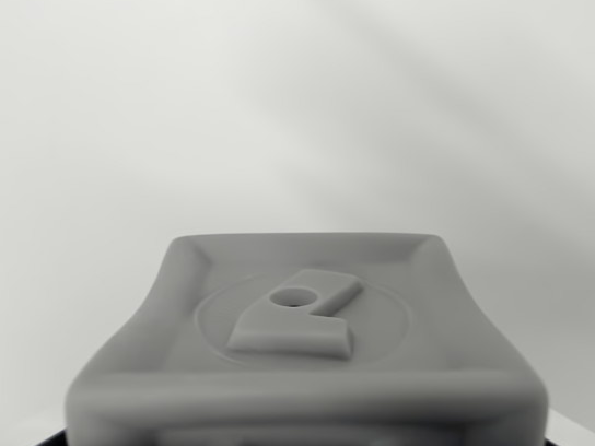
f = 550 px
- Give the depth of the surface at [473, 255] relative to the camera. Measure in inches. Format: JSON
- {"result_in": 9.3}
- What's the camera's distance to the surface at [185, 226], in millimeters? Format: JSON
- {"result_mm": 237}
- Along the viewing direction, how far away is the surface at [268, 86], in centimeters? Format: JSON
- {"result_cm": 21.9}
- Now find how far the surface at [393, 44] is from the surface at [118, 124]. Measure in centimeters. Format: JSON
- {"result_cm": 11.3}
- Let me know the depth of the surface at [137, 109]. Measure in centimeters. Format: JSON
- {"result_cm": 22.3}
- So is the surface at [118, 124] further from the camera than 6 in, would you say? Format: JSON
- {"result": true}
